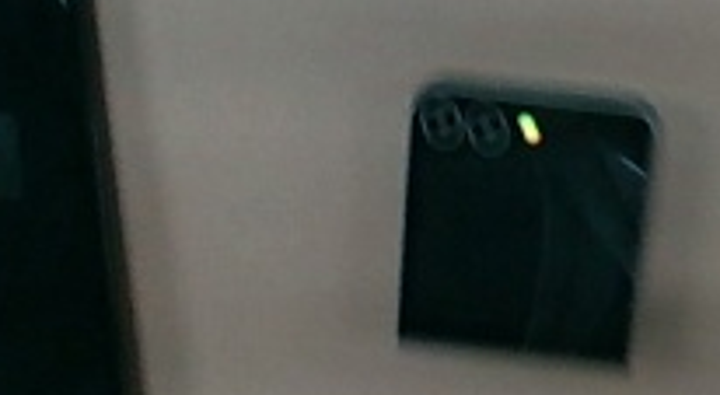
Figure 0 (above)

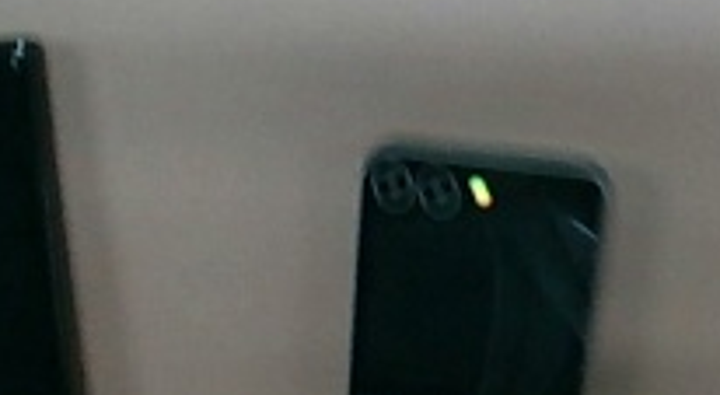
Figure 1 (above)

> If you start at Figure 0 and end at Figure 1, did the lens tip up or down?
up
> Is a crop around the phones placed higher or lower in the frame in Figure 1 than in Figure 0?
lower
